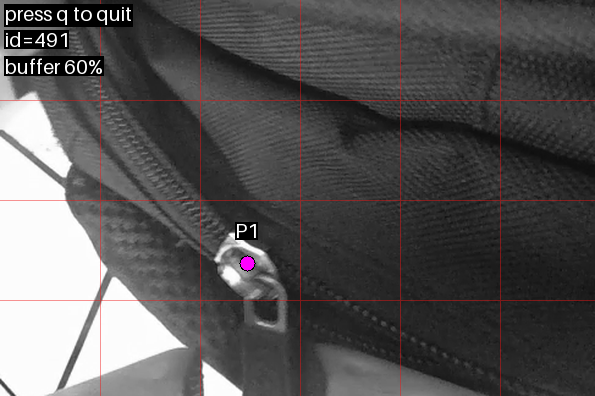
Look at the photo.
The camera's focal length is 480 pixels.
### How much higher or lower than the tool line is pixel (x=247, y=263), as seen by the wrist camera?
up: 2.2 cm

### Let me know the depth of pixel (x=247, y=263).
8.8 cm

